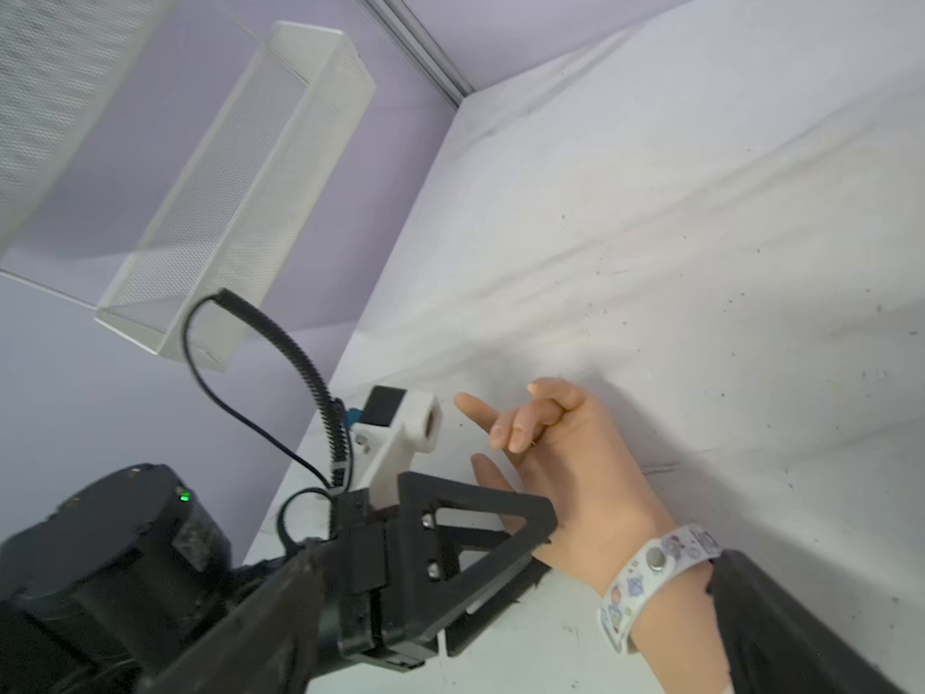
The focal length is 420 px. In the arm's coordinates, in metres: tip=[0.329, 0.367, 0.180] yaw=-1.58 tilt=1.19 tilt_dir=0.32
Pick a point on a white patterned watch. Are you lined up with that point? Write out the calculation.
White patterned watch: at (689, 546)
Going straight down, the gripper lands at: (695, 613)
Offset right in the image ≈ 0.002 m
Offset up in the image ≈ 0.024 m
Image right, in the arm's axes = (cos(yaw), sin(yaw)) = (cos(-1.58), sin(-1.58)) = (-0.009, -1.000)
Image up, in the arm's axes = (-sin(yaw), cos(yaw)) = (1.000, -0.009)
Move = offset right · image right + offset up · image up = 0.002 · (-0.009, -1.000) + 0.024 · (1.000, -0.009) = (0.024, -0.002) m
New position = tip + move = (0.329, 0.367) + (0.024, -0.002) = (0.353, 0.365) m
Length of the move = √(0.024² + (-0.002)²) = 0.024 m
Lined up (within 0.02 m)? 0.024 ≥ 0.02, so no
